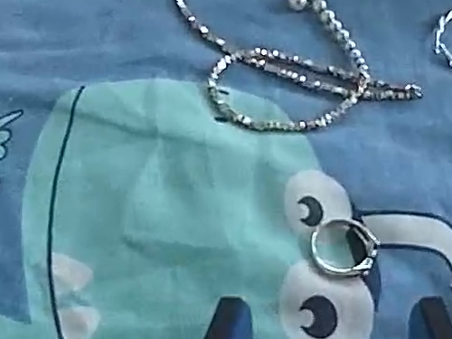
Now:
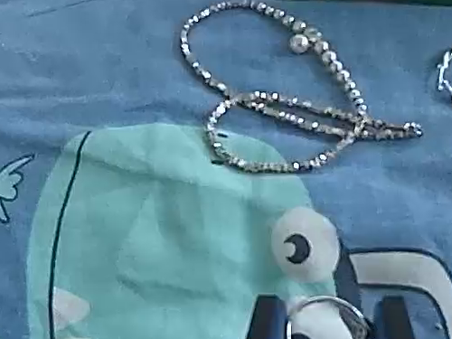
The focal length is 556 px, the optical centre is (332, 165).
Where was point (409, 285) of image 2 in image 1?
[421, 246]
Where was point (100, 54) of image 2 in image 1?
[89, 6]
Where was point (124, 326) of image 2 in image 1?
[133, 292]
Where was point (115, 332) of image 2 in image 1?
[124, 298]
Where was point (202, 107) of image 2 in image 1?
[200, 62]
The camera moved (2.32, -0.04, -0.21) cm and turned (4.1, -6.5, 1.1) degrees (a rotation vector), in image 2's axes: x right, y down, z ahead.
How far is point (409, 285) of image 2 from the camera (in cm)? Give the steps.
Same point in image 1: (421, 246)
Lens distortion: small
Without the rotation = (421, 246) rotated by (-4.1, 6.5, -1.1) degrees = (491, 287)
Disparity in x = 491 - 409 = 82 px
Pixels from centre = 491 - 332 = 159 px
Depth = (focal length * move right - pixels from centre * move ahead) / disparity = (556 * 2.32 - 159 * (-0.21)) / 82 = (1289.92 - (-33.39)) / 82 = 1323.31 / 82 = 16.1 cm
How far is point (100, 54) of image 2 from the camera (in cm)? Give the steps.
Same point in image 1: (89, 6)
Lens distortion: too large to triangulate
Estimated depth ≈ 22.0 cm
